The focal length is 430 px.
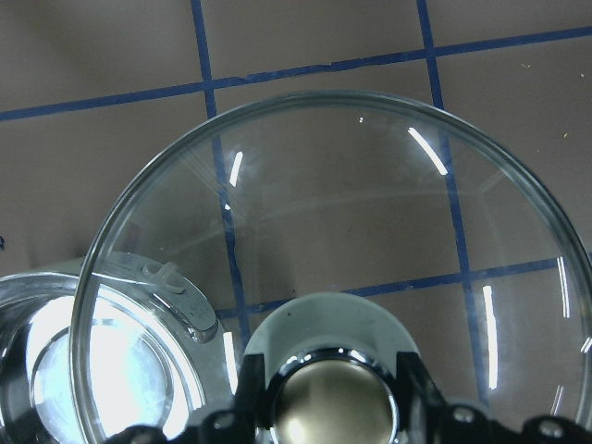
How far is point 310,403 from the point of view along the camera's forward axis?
0.434 ft

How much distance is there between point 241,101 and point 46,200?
22.7cm

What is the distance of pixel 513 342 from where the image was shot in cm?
44.0

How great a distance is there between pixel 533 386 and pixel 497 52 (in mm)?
348

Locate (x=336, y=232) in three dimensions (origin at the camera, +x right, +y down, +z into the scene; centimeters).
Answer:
(3.6, 1.4, 44.2)

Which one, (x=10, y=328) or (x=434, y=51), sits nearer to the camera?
(x=10, y=328)

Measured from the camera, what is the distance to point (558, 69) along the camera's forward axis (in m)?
0.447

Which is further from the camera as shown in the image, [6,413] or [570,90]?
[570,90]

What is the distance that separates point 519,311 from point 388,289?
0.138 meters

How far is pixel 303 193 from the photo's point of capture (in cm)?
43.0

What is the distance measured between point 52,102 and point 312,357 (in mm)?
436

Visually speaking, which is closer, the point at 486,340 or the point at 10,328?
the point at 10,328

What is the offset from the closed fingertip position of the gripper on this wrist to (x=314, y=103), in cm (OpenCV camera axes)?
(-0.5, -11.2, 3.1)

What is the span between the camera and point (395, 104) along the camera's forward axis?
188 mm

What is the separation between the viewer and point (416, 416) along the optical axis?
0.420ft

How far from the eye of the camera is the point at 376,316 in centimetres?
15.8

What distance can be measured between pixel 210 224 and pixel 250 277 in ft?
0.248

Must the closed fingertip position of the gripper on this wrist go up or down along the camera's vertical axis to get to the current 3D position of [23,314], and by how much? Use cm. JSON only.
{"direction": "down", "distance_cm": 2.4}

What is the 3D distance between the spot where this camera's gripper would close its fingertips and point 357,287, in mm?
286

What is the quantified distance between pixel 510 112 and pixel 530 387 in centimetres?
28.5

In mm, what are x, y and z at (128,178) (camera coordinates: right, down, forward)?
(-180, -42, 443)

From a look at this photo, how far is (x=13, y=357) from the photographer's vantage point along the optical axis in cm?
39.1

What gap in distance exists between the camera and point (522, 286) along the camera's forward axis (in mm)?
442

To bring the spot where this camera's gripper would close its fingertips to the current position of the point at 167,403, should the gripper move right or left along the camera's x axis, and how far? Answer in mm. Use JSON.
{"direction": "left", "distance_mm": 121}

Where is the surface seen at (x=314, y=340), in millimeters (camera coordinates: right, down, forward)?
(5, 41, 144)
